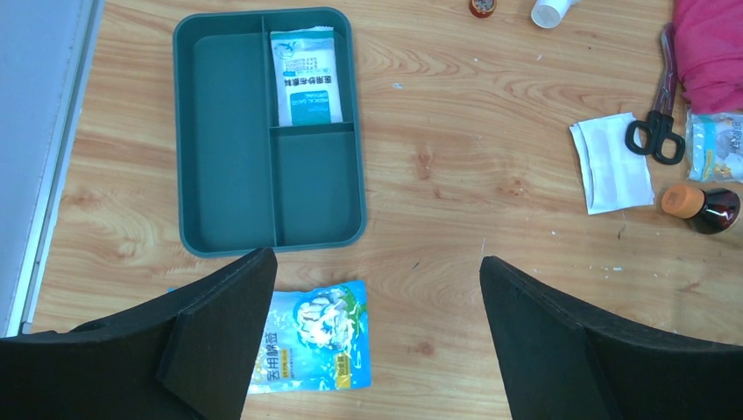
To pan the camera from the white packet at pixel (x=302, y=47) toward the brown bottle at pixel (x=708, y=207), which way should it turn, left or right?
A: left B: right
B
To move the view from the white packet at pixel (x=302, y=47) over to the brown bottle at pixel (x=708, y=207), should the frame pan left or right?
A: left B: right
B
